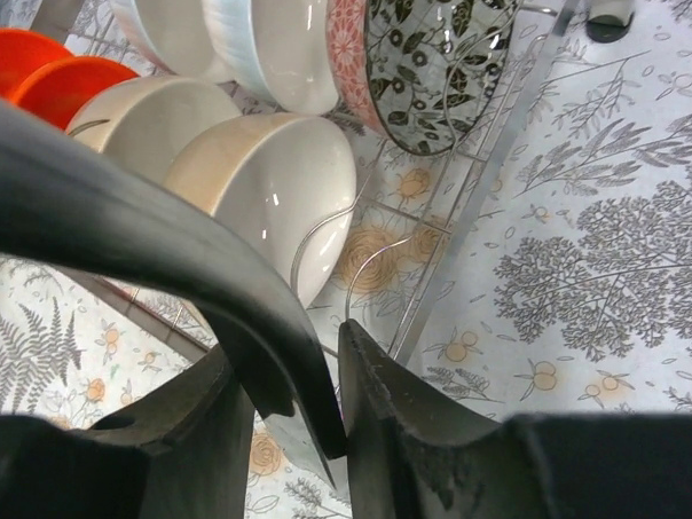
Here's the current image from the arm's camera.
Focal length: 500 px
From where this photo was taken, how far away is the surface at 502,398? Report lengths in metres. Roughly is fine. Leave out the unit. 0.28
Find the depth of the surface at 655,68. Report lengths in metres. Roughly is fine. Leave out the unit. 0.29
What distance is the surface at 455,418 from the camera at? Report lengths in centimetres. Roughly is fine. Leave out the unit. 8
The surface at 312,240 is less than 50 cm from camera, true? yes
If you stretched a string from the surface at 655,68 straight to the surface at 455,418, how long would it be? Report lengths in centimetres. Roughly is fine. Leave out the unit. 29
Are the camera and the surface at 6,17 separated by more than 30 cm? yes
